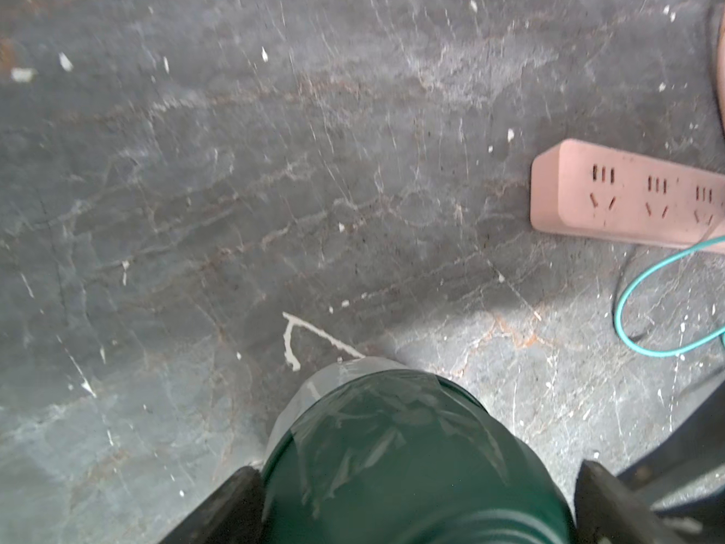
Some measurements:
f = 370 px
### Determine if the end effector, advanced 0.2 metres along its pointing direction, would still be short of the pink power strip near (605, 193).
No.

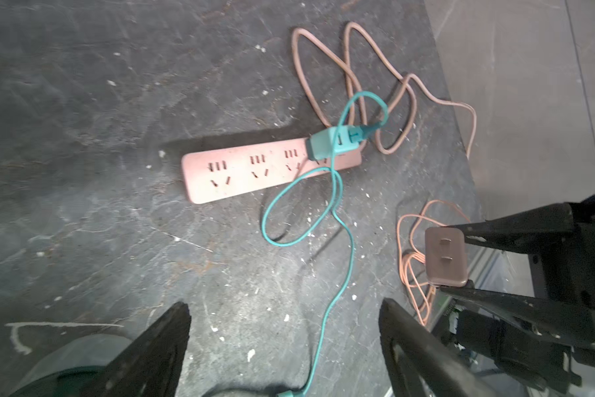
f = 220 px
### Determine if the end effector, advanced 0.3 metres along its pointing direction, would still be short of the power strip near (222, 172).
No.

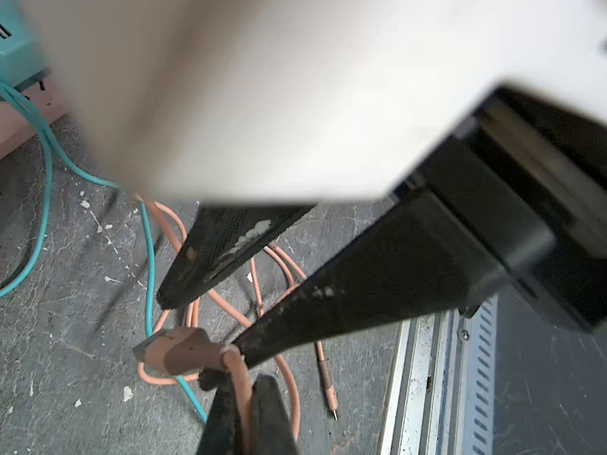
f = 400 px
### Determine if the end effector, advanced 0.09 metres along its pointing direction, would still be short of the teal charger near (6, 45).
Yes.

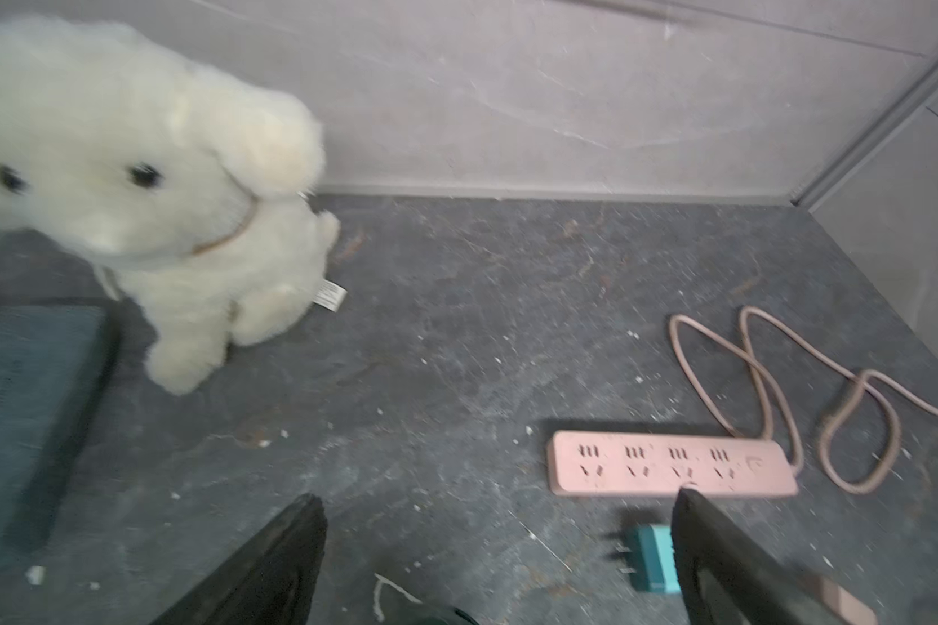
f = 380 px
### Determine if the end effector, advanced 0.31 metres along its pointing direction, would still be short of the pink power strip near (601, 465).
No.

